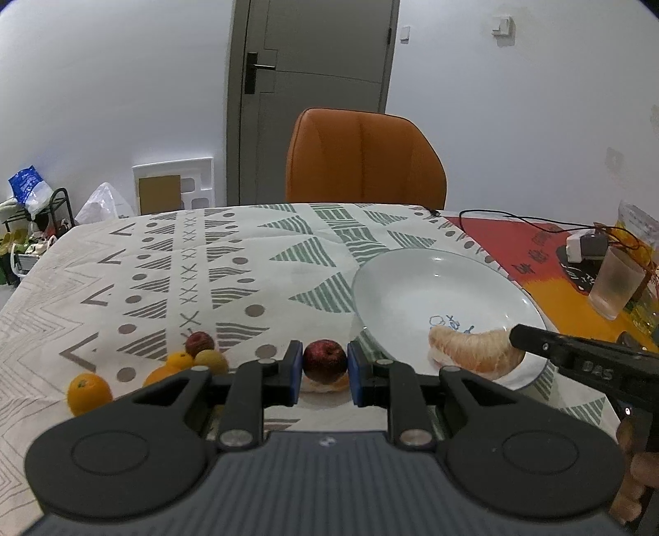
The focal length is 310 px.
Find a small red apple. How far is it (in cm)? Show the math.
Pixel: (323, 358)
Endpoints: (324, 339), (324, 384)
Size in the image = 384 - 339 = 45 px
Real size ≈ 2.1 cm
Depth = focal length · real size / size in the image = 310 · 2.1 / 45 = 14.5 cm
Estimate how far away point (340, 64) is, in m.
1.405
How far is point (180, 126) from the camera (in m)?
1.358
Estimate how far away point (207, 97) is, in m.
1.318
